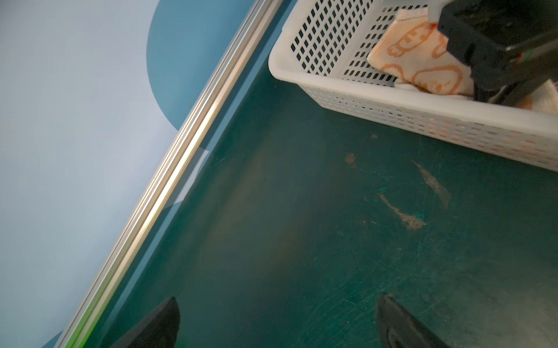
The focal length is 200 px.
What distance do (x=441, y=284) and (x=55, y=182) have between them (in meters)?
0.488

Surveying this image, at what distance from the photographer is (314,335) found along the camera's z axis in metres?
0.229

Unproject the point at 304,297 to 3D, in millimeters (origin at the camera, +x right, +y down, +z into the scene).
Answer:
(35, 138, 246)

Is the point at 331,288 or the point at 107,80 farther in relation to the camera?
the point at 107,80

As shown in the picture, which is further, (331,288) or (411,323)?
(331,288)

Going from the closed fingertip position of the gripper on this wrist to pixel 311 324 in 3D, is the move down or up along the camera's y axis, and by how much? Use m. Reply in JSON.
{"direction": "down", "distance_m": 0.110}

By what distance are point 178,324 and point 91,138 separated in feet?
1.020

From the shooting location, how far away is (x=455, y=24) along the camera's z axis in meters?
0.145

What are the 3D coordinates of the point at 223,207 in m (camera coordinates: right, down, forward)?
(-0.096, 0.045, 0.355)

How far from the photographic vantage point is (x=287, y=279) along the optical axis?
0.263 meters

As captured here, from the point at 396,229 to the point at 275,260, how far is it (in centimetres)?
15.9

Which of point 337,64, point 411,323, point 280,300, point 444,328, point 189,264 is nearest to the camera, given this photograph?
point 411,323

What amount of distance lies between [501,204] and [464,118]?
4.46 inches

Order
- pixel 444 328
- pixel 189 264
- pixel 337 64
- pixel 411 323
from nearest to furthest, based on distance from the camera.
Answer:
pixel 411 323
pixel 444 328
pixel 337 64
pixel 189 264

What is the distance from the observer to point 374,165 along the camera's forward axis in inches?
9.88

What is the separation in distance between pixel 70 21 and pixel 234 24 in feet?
0.704

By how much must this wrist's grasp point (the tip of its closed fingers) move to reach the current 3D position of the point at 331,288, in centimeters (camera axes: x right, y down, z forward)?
(6.7, 7.0, 14.1)

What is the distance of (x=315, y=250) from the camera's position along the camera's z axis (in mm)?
257

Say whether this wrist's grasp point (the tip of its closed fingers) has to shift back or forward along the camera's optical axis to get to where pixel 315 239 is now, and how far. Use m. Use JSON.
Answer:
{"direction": "forward", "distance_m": 0.167}

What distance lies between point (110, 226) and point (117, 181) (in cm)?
8.7

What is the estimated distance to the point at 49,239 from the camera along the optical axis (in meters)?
0.297

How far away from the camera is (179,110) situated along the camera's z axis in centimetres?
34.0

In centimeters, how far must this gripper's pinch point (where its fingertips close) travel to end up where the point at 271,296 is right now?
19.8

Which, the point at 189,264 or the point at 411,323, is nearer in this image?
the point at 411,323

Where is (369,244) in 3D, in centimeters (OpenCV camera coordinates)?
(10.9, 7.0, 22.9)

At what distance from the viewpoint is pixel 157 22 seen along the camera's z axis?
0.274 m

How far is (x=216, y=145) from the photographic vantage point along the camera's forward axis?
16.24 inches
